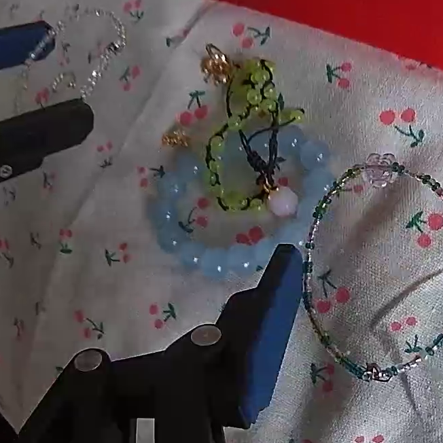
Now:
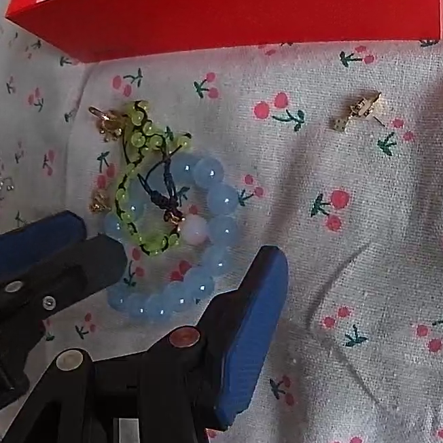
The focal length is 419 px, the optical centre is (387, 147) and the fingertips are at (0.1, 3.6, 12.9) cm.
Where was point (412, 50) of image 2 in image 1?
out of view
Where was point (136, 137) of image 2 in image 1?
[251, 93]
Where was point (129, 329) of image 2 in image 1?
[172, 273]
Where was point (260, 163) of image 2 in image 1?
[369, 163]
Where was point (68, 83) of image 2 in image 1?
[178, 8]
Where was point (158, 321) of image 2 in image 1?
[210, 275]
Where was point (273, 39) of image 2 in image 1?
[415, 56]
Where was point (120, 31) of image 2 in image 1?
out of view
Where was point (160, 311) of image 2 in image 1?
[216, 266]
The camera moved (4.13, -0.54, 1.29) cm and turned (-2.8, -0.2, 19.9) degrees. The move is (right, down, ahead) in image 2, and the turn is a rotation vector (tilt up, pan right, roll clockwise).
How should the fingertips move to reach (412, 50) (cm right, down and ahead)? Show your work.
In image 1: out of view, so can't triangulate
Estimated depth: about 14.5 cm
Right of the camera = (x - centre x) * depth / focal length = (412 - 387) * 14.5 / 419 = 0.9 cm
Down from the camera = (y - centre y) * depth / focal length = (50 - 147) * 14.5 / 419 = -3.4 cm
Offset = (right, down, depth) - fingertips = (0.9, -3.4, 14.5) - (0.1, 3.6, 12.9) = (0.8, -7.0, 1.6) cm
Between the fingers? no
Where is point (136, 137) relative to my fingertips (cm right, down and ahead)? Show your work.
In image 1: (251, 93)
Lens distortion: too large to triangulate
Estimated depth: about 15.2 cm
Right of the camera: about -10.5 cm
Down from the camera: about -0.4 cm
Offset = (right, down, depth) - fingertips = (-10.5, -0.4, 15.2) - (0.1, 3.6, 12.9) = (-10.6, -4.0, 2.3) cm
Between the fingers? no
